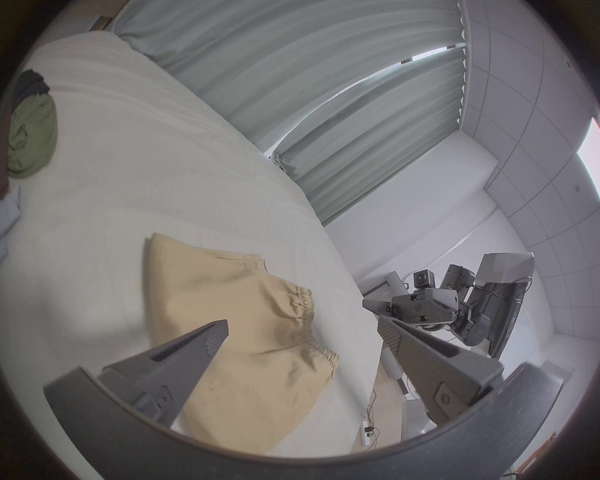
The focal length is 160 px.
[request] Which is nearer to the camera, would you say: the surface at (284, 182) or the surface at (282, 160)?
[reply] The surface at (284, 182).
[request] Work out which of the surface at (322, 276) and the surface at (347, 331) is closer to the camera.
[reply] The surface at (347, 331).
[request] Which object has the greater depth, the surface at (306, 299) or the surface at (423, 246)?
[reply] The surface at (423, 246).
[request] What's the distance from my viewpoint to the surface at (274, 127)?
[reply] 101.4 cm.
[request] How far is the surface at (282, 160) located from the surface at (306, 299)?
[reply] 128.1 cm.
